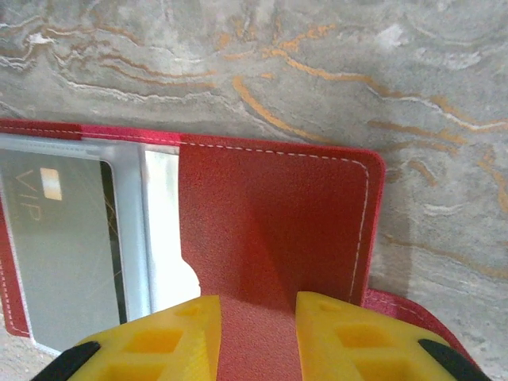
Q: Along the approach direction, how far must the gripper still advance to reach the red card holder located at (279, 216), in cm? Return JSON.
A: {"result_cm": 0.9}
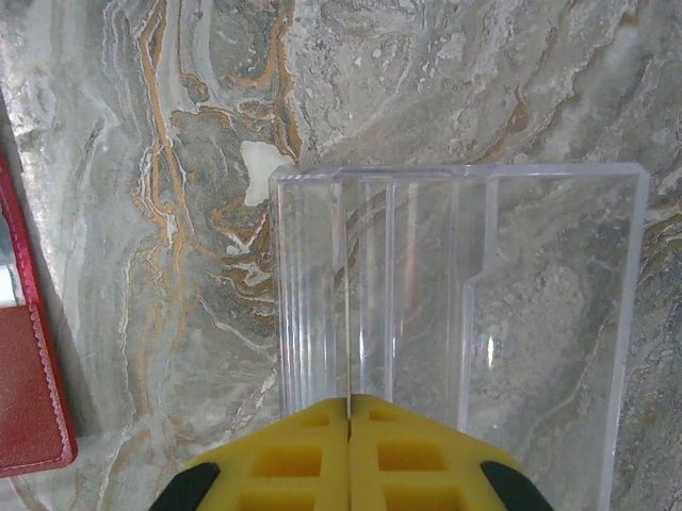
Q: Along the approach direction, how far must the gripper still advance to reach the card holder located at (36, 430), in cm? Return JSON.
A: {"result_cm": 3.5}
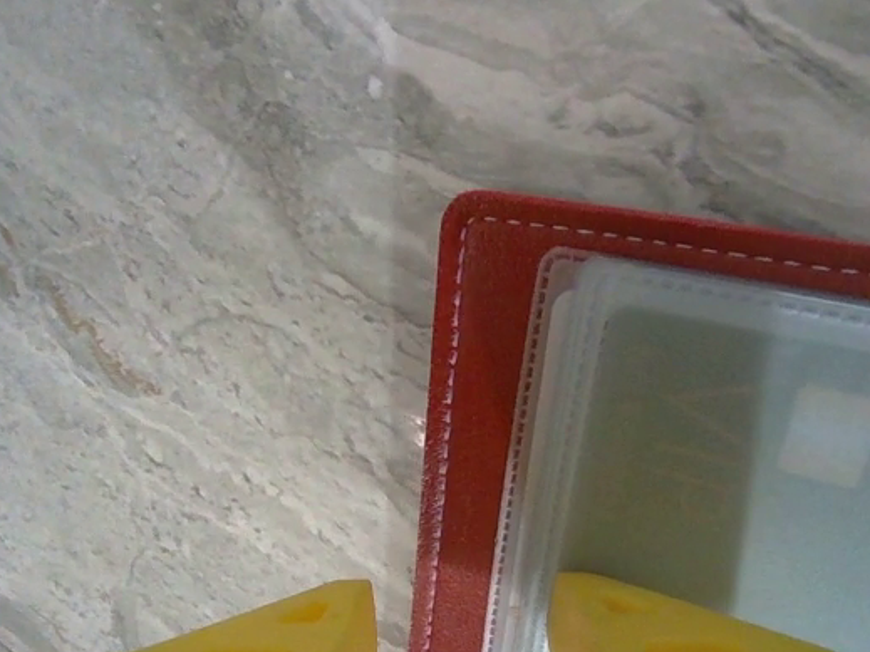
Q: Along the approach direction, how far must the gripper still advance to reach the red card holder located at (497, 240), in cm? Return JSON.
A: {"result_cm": 1.5}
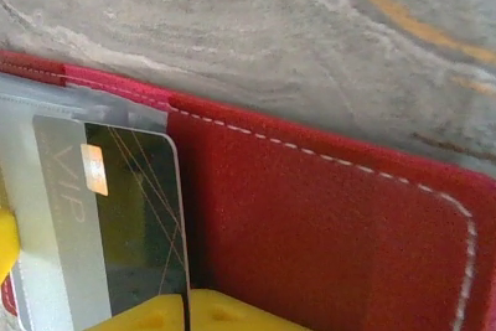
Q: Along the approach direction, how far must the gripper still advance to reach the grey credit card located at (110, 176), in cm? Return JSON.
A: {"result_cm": 2.1}
